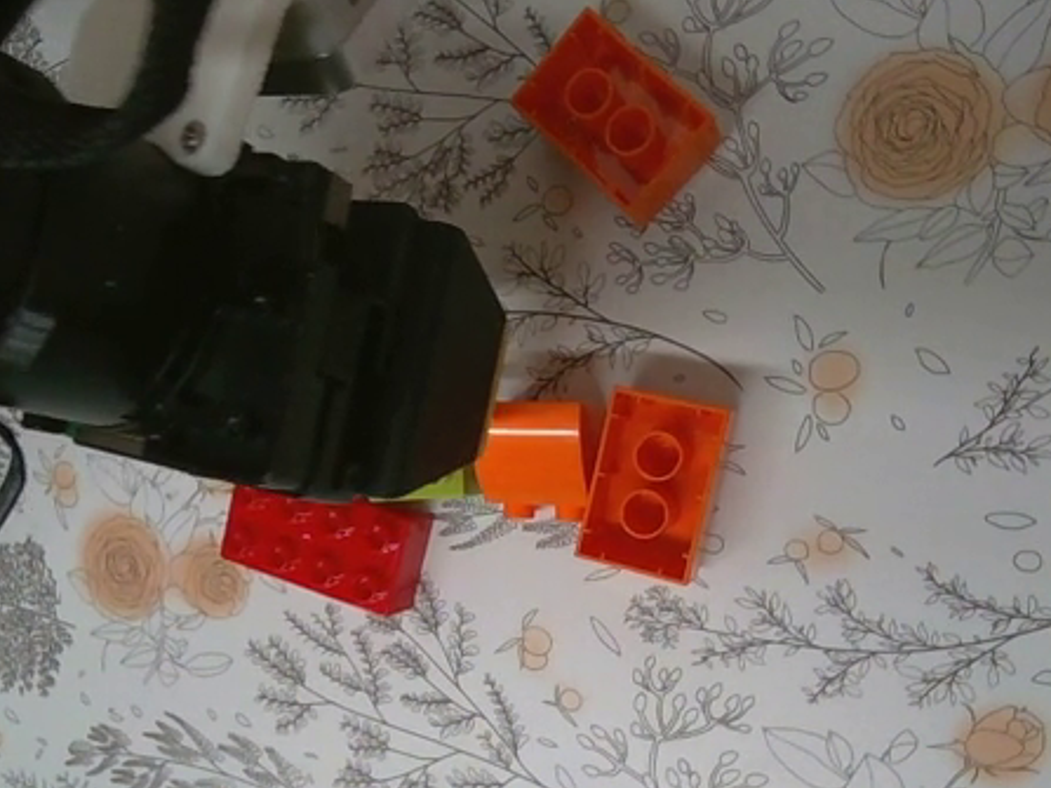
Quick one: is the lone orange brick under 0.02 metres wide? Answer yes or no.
No
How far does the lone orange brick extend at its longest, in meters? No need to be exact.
Roughly 0.05 metres
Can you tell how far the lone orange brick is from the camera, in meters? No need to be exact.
Roughly 0.24 metres
